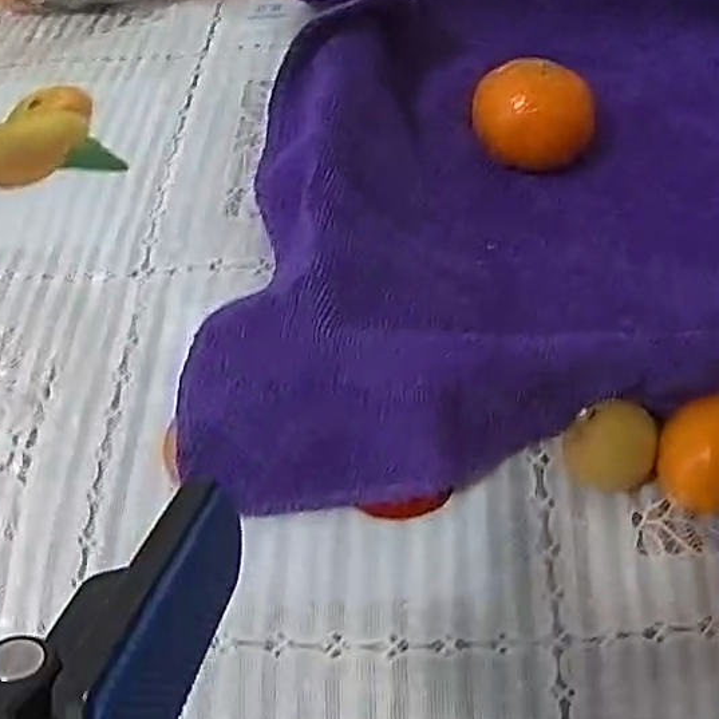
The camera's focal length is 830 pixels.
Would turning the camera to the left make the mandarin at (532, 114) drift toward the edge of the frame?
Yes.
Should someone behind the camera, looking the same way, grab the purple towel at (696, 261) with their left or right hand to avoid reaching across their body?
Right.
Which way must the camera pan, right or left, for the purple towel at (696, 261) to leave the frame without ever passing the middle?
Left.
